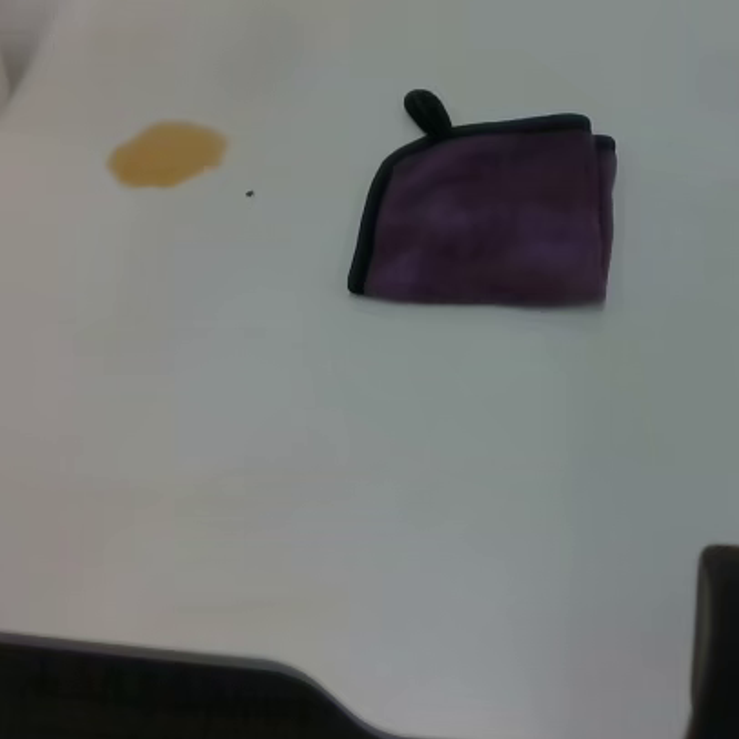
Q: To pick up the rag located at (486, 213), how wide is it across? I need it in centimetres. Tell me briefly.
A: About 12.9 cm.
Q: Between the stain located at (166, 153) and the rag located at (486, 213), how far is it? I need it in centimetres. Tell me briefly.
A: Somewhere around 18.3 cm.
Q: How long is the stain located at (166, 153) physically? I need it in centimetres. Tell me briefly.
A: around 6.2 cm
